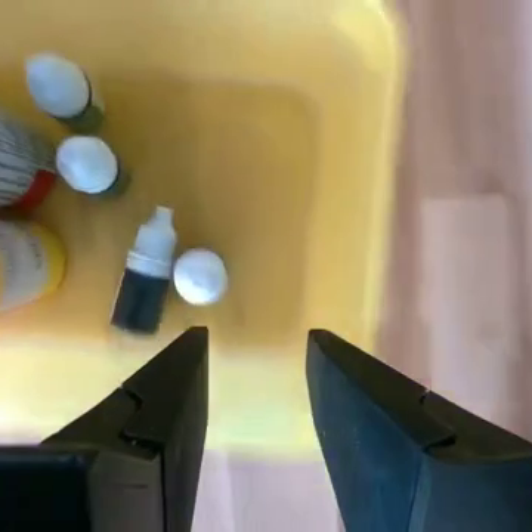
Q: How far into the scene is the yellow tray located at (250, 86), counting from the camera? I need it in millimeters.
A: About 190 mm
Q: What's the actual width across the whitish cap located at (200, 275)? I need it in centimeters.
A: About 1.8 cm
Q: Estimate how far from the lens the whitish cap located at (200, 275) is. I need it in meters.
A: About 0.168 m
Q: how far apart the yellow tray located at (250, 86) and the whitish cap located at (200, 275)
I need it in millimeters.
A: About 80 mm
